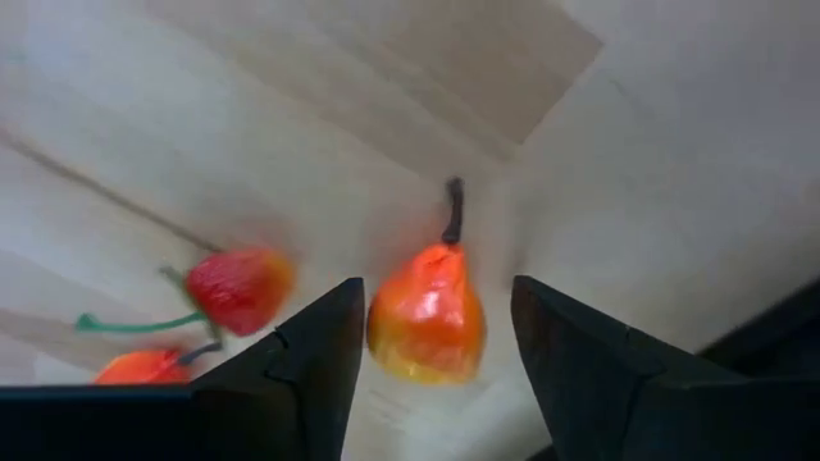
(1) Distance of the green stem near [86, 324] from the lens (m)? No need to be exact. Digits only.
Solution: 0.14
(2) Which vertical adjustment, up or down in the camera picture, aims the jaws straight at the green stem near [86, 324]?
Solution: down
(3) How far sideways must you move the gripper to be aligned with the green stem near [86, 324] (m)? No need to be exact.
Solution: left by 0.12
